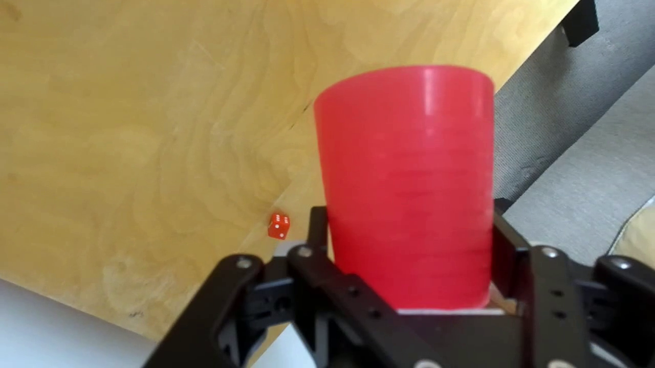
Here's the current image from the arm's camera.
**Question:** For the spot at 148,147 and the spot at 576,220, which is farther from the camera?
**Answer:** the spot at 576,220

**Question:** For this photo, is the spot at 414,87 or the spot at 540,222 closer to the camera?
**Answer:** the spot at 414,87

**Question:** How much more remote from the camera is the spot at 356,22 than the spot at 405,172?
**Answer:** about 14.5 centimeters

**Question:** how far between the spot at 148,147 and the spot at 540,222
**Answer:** about 103.6 centimeters

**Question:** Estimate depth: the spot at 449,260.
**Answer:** about 12.9 centimeters

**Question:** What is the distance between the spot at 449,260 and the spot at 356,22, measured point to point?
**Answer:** about 20.2 centimeters

